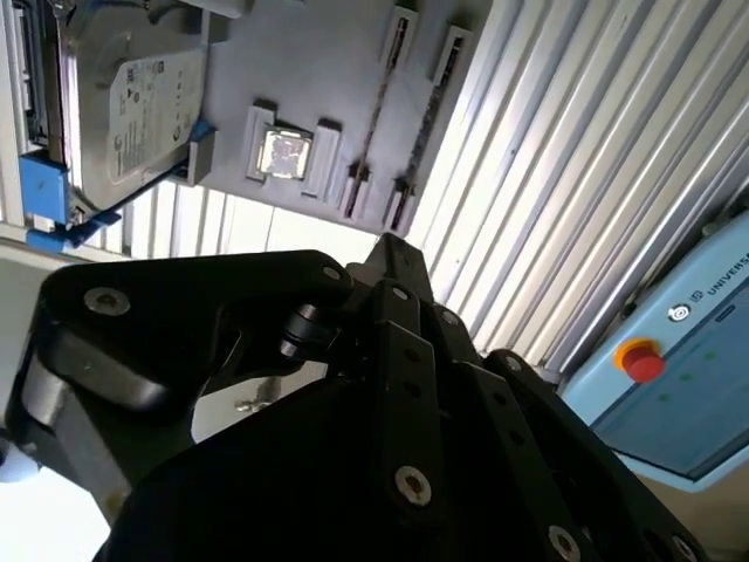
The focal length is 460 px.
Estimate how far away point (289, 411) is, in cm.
7.7
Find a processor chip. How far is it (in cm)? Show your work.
Position in the image: (284, 152)
Endpoints: (261, 149), (308, 159)
Span in the image = √((308 − 261)² + (159 − 149)²) = 48 px
Physical span ≈ 3.4 cm
Distance from the camera = focal length × physical span / span in the image = 460 × 3.4 / 48 = 32.6 cm
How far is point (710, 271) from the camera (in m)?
0.349
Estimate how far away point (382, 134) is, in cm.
33.2
